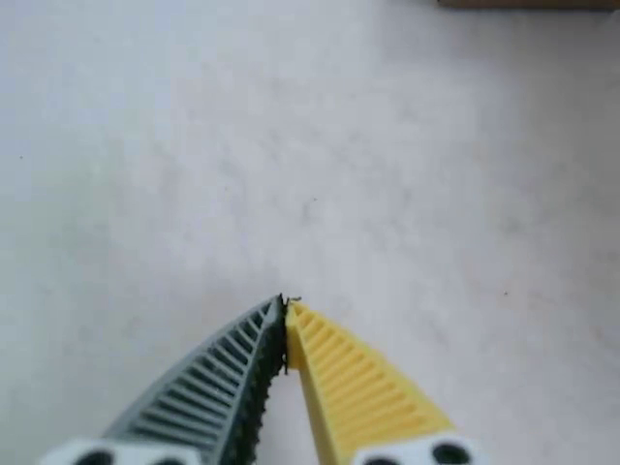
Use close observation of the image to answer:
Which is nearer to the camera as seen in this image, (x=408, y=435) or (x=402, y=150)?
(x=408, y=435)

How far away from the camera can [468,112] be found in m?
0.205

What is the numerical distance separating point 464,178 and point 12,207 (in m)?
0.241

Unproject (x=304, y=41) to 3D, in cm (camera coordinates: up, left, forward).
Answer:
(10.6, 0.3, 24.4)

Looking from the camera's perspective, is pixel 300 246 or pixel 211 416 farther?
pixel 300 246

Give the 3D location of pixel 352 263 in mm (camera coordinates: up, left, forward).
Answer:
(-13, -19, 193)

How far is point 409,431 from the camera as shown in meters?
0.087

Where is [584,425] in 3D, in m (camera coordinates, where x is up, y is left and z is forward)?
(-0.070, -0.100, 0.159)

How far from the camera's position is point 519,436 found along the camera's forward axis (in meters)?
0.161

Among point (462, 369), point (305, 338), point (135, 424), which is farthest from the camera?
point (462, 369)

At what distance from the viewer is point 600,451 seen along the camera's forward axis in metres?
0.156

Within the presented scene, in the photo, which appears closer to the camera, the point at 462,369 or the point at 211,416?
the point at 211,416

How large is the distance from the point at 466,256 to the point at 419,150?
0.054 m

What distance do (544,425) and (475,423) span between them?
2.5 centimetres

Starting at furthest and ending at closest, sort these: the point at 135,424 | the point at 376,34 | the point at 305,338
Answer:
the point at 376,34
the point at 305,338
the point at 135,424

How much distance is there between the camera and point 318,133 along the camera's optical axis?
220mm

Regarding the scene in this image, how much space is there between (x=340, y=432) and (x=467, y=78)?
0.598 ft

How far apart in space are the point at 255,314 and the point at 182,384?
0.035 meters

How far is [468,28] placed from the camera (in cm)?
22.0

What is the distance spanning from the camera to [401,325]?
0.179 m

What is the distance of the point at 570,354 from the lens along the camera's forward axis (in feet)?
0.549

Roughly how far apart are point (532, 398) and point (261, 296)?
0.116 meters

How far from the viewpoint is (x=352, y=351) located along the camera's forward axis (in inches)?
4.48
